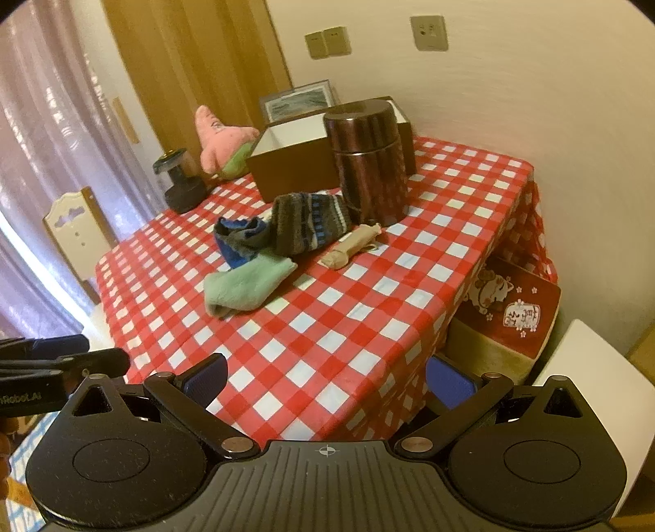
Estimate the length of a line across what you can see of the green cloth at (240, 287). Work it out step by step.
Actual size ≈ 14.0 cm
Endpoints: (205, 303), (295, 263)
Size in the image = √((295 - 205)² + (303 - 263)²) = 98 px
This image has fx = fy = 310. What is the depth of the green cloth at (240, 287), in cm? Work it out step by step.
Distance = focal length × actual size / size in the image = 310 × 14.0 / 98 = 44.3 cm
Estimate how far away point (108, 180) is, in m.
1.235
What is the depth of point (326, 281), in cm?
44.3
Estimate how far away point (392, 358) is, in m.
0.328
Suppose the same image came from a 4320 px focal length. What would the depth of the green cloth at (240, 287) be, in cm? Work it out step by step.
Distance = focal length × actual size / size in the image = 4320 × 14.0 / 98 = 617.1 cm
